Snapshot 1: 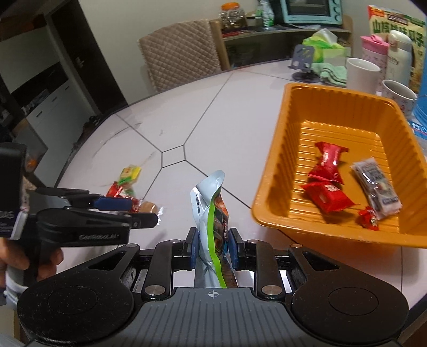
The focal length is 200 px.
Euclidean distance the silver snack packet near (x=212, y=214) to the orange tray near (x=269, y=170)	9.9 centimetres
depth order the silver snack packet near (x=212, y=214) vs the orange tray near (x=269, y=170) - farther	The orange tray
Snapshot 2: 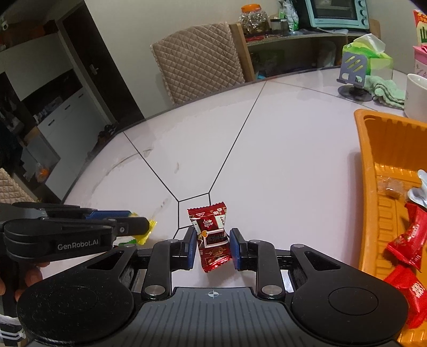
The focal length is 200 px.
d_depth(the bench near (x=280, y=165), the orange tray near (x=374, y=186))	14.0 centimetres
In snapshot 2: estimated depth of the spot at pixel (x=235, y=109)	41.1 centimetres
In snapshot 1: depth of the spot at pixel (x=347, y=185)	23.0 centimetres
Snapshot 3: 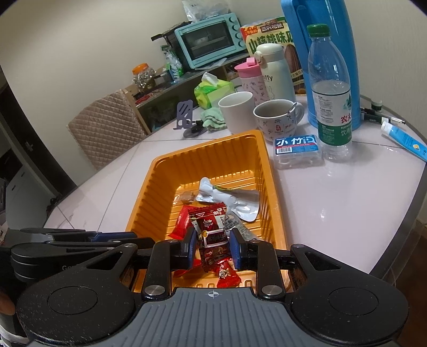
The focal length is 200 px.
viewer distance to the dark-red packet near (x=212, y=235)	13.4 centimetres
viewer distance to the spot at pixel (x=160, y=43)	114.3 centimetres
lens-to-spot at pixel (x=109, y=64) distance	107.4 centimetres
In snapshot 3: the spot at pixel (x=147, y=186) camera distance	33.7 centimetres
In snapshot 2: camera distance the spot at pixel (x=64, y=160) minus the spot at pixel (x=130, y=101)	-80.3 centimetres
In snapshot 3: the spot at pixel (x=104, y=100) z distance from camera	103.3 centimetres
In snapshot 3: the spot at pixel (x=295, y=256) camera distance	7.8 centimetres
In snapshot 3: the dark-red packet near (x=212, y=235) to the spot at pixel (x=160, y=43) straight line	150.5 centimetres
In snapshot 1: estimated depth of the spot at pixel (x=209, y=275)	11.4 centimetres
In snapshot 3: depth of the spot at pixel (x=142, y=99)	100.5 centimetres
